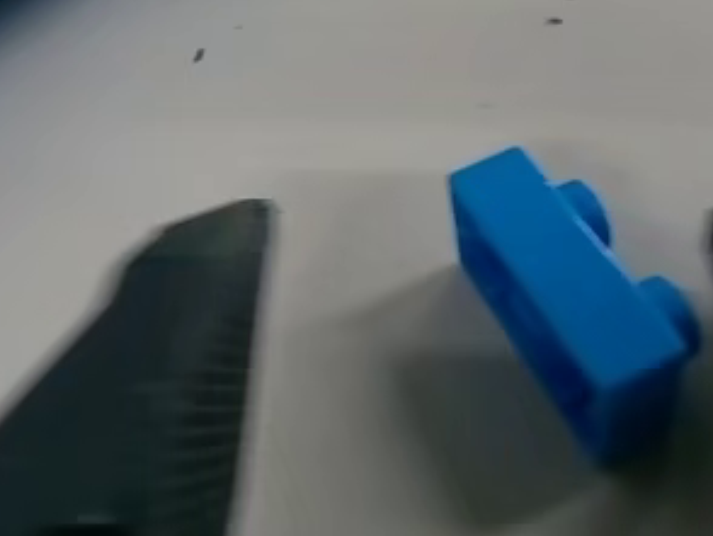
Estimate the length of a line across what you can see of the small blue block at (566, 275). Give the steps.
Actual span ≈ 3.5 cm
Opposite edges: (486, 158), (668, 422)
Span in the image = √((668 - 486)² + (422 - 158)²) = 321 px
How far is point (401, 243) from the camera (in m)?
0.121
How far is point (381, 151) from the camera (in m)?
0.133
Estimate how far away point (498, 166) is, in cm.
10.9
